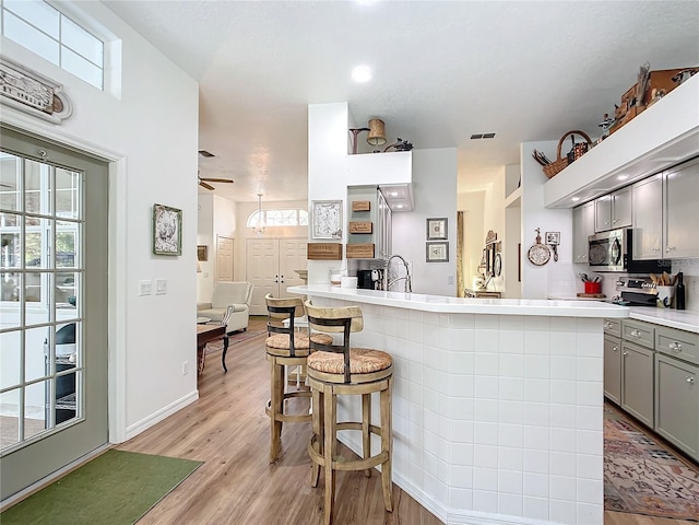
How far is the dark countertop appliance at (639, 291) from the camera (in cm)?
355.5
